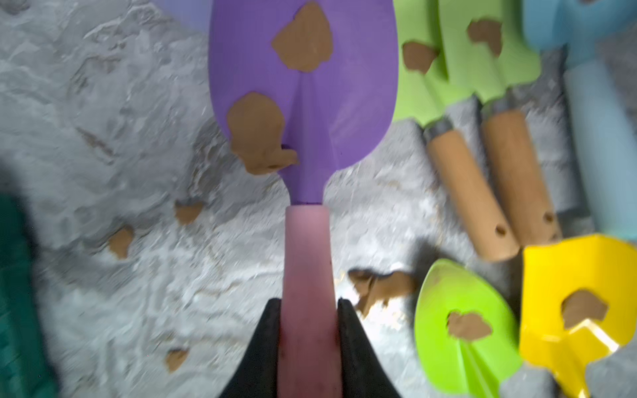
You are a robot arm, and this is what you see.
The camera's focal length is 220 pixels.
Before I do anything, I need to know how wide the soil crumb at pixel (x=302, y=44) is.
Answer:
2.3 cm
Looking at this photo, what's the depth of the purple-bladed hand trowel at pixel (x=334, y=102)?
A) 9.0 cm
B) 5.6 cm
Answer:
A) 9.0 cm
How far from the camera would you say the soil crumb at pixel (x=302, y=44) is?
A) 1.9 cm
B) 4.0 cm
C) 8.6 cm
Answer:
C) 8.6 cm
